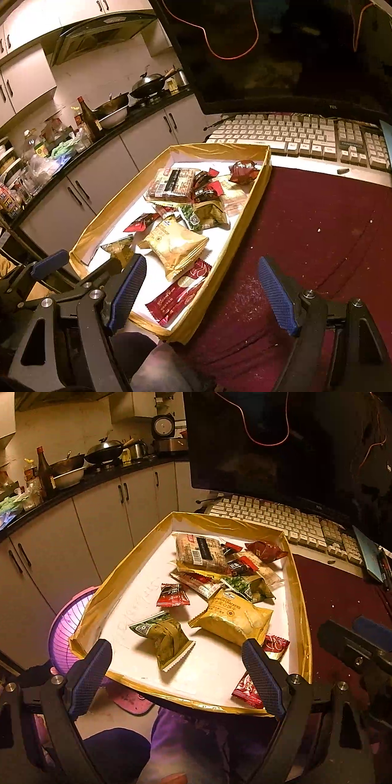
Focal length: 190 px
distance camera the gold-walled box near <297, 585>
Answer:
approx. 0.218 m
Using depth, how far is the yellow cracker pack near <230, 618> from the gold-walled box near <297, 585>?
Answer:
approx. 0.110 m
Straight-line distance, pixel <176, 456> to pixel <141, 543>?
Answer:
approx. 1.688 m
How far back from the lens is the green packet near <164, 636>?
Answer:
approx. 0.159 m
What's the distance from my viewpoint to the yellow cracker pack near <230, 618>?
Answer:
approx. 0.179 m
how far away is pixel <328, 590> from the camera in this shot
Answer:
approx. 0.266 m
